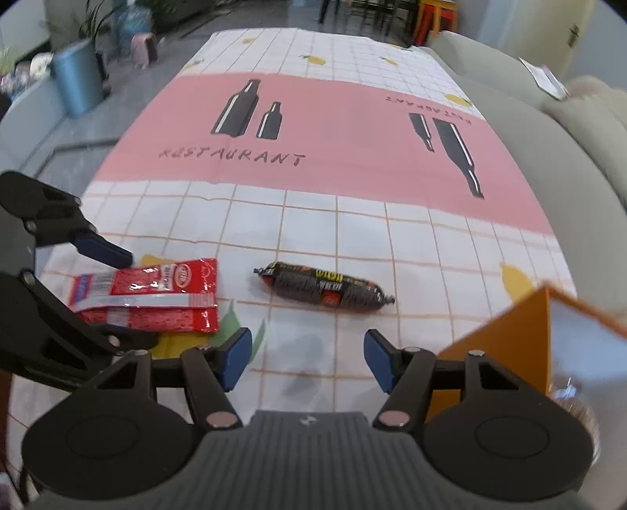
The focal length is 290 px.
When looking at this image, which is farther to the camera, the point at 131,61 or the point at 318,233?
the point at 131,61

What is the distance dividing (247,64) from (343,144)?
0.994ft

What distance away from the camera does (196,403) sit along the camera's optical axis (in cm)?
6.0

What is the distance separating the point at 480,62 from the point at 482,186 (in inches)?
26.57

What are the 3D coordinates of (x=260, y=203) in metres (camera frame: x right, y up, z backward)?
(-0.045, 0.055, -0.260)

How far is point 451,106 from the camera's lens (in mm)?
444

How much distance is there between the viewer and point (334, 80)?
1.404ft

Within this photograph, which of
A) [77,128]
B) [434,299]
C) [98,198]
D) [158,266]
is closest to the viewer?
[158,266]

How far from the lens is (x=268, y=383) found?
180 millimetres

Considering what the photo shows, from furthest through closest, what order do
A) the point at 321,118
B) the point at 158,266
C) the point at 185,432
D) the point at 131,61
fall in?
the point at 131,61, the point at 321,118, the point at 158,266, the point at 185,432

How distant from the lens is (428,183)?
304mm

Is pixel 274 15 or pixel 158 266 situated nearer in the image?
pixel 158 266

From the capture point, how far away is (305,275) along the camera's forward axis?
0.662 feet

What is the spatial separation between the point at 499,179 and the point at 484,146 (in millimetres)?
81

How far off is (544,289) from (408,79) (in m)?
0.553

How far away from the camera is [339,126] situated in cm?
34.3

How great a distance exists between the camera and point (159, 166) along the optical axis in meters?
0.277

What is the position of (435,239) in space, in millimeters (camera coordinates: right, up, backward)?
(119, 24, -261)

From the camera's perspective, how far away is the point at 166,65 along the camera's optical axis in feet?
4.436

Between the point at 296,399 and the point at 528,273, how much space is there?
0.886ft

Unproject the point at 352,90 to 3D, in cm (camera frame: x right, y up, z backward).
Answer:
(6.9, 28.2, -41.3)

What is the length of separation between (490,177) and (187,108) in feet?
1.413

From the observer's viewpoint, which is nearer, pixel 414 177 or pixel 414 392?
pixel 414 392
